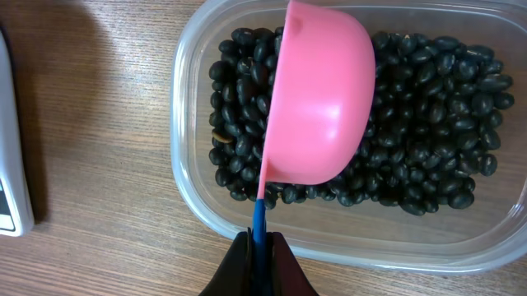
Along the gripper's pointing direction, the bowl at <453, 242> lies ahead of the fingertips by 6.7 centimetres.
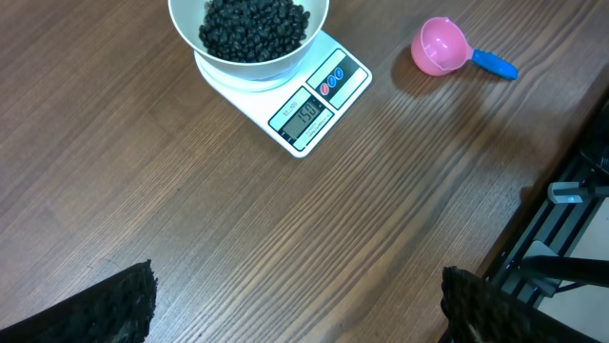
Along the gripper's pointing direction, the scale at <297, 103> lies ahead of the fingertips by 31.2 centimetres.
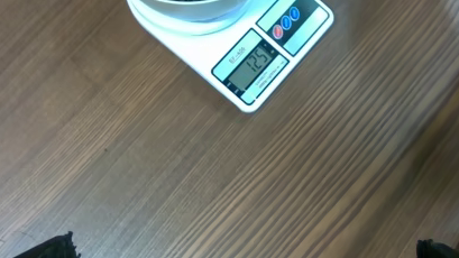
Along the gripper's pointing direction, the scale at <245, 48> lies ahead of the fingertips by 31.2 centimetres.
